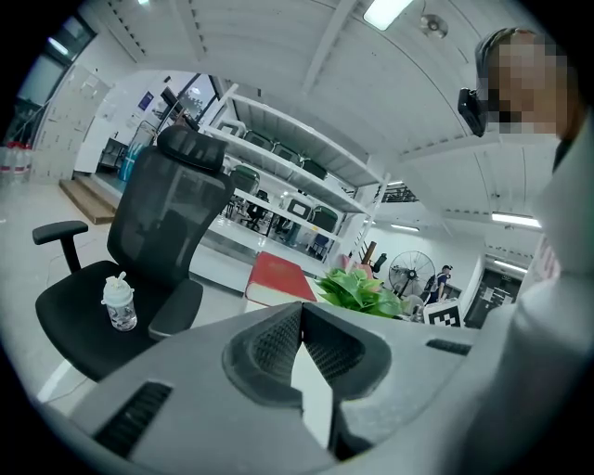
The range from the camera to the point at (x=215, y=179) is 0.50 m.
distance from the point at (x=215, y=179) to the point at (x=321, y=141) is roughly 1.17 m
The estimated depth of the point at (x=221, y=160) from the camera is 0.48 m.
The point at (x=412, y=134) has a depth from the camera of 1.41 m.
The z-distance from the camera to the point at (x=343, y=162) is 1.45 m.
In terms of distance to the camera, between the point at (x=402, y=213) and the point at (x=298, y=158) the larger belongs to the point at (x=402, y=213).
The straight-line distance between the point at (x=412, y=134) and the point at (x=298, y=158) is 1.77 m.
